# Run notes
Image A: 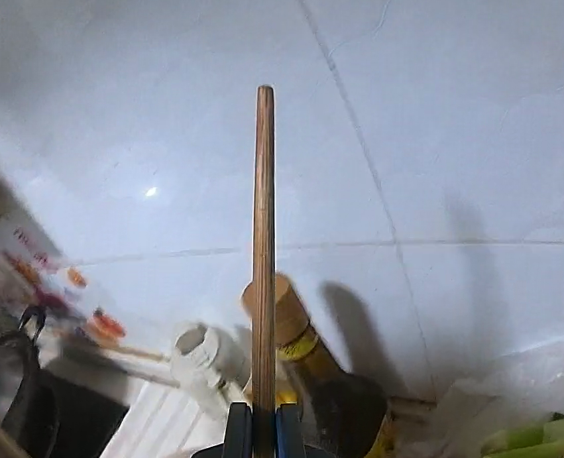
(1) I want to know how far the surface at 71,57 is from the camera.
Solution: 22.9 centimeters or so.
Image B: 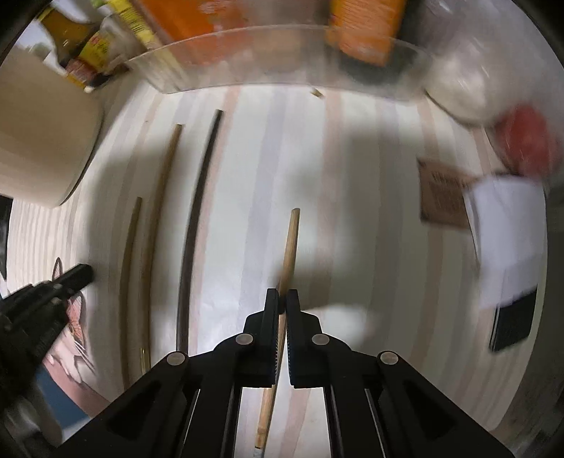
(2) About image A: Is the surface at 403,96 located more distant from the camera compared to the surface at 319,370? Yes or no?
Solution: no
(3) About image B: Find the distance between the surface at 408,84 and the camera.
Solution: Approximately 12.4 centimeters.
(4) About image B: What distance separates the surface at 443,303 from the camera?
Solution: 10.7 centimeters.
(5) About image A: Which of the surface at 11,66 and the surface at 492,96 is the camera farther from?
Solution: Probably the surface at 11,66.
